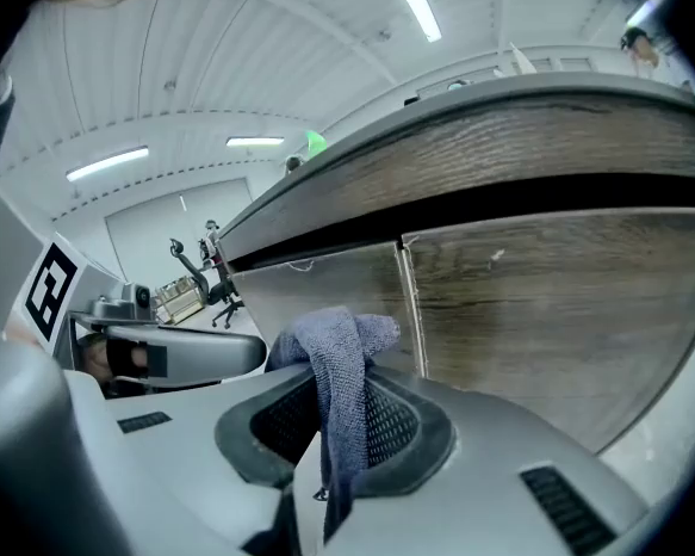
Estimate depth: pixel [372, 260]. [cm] 17.1 cm
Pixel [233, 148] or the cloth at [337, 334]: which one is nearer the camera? the cloth at [337, 334]
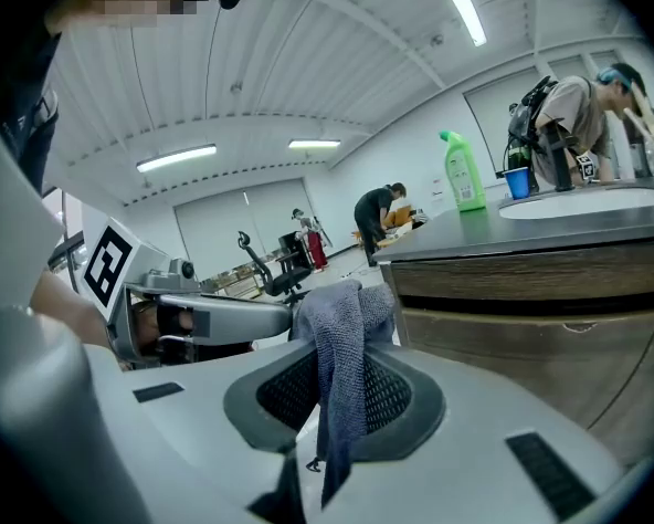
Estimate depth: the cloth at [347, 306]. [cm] 9.5 cm
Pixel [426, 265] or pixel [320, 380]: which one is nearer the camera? pixel [320, 380]
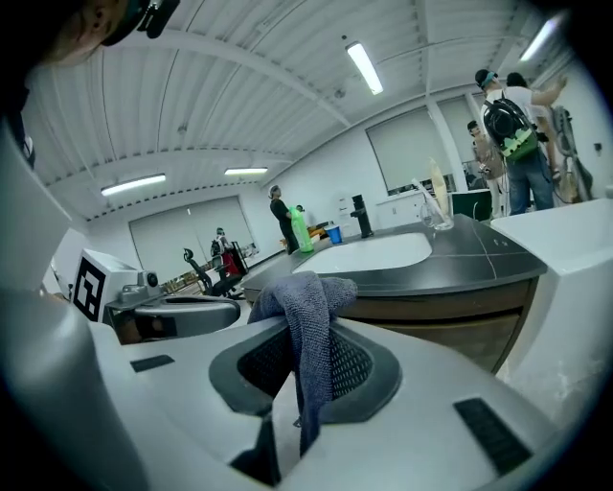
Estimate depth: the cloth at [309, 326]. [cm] 7.7 cm
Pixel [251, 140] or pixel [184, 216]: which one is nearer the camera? pixel [251, 140]
